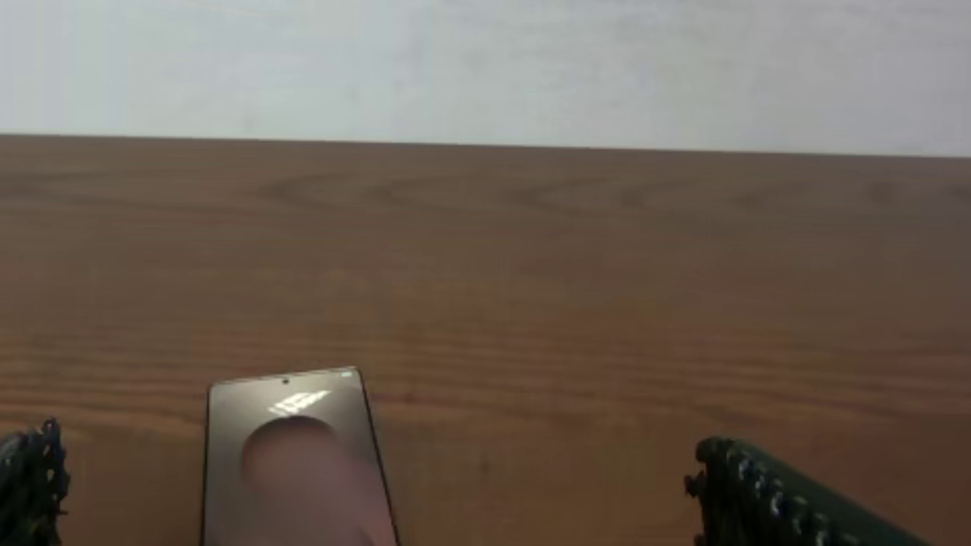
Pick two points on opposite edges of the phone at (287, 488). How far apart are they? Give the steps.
Actual size ~ 7.6 cm
Edges: (203, 488), (386, 488)
Apparent size = 386 - 203 = 183 px
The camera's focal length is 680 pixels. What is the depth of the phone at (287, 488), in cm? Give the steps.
Depth = focal length * actual size / apparent size = 680 * 7.6 / 183 = 28.2 cm
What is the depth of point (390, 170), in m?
0.576
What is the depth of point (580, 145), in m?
0.651
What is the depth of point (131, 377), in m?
0.343
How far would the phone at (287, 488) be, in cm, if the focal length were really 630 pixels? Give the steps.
Depth = focal length * actual size / apparent size = 630 * 7.6 / 183 = 26.2 cm
